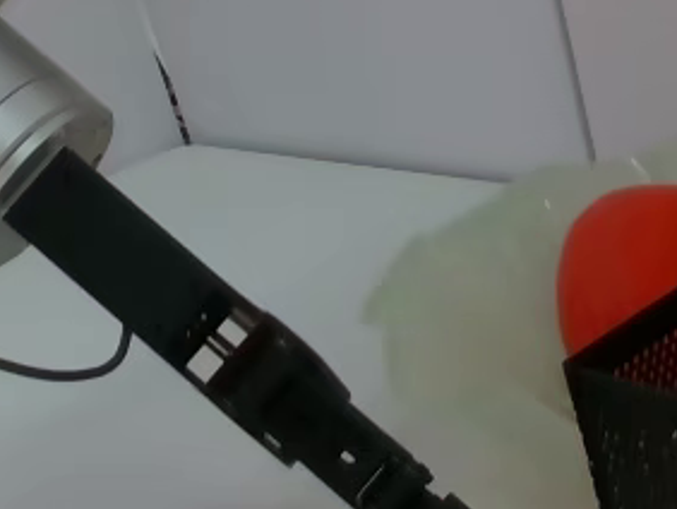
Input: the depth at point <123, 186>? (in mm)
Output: approx. 971 mm
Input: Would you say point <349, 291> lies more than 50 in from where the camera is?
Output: no
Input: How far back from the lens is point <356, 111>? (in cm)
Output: approx. 84.3 cm
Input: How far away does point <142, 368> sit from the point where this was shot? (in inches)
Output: approx. 26.4 in
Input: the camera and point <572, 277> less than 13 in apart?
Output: no
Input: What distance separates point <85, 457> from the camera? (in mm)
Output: approx. 600 mm
